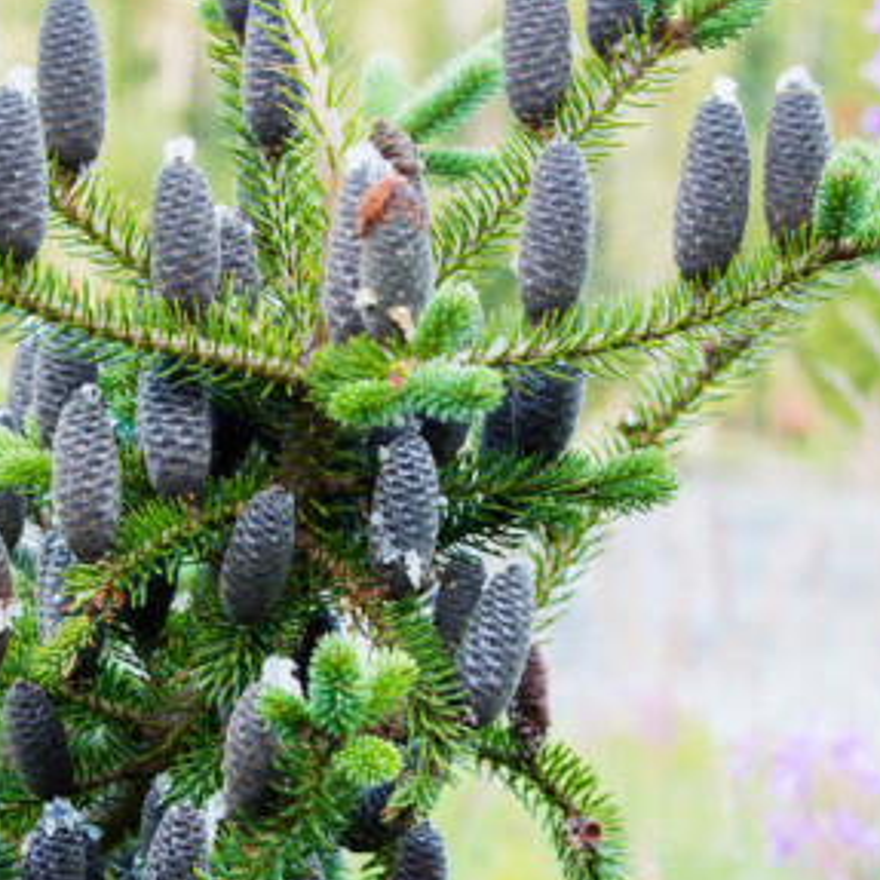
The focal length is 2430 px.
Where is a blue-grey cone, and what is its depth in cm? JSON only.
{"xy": [712, 185], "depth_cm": 79.7}
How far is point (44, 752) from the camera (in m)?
0.842
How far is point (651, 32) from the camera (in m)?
0.838
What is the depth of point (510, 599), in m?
0.804
